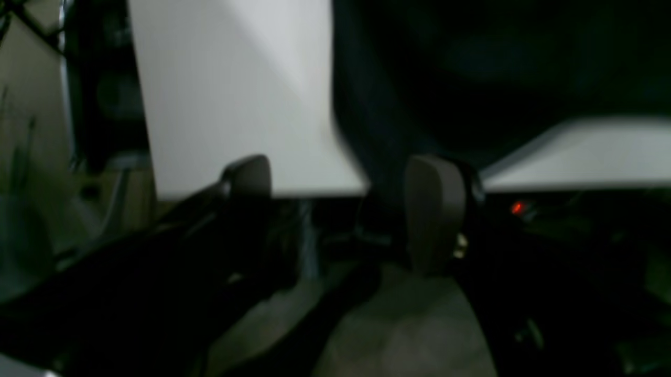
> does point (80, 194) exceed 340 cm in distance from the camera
no
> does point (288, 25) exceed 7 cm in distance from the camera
yes
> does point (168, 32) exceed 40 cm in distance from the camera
no
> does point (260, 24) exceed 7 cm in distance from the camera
yes
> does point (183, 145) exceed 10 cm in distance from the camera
yes
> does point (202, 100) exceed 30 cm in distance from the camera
no
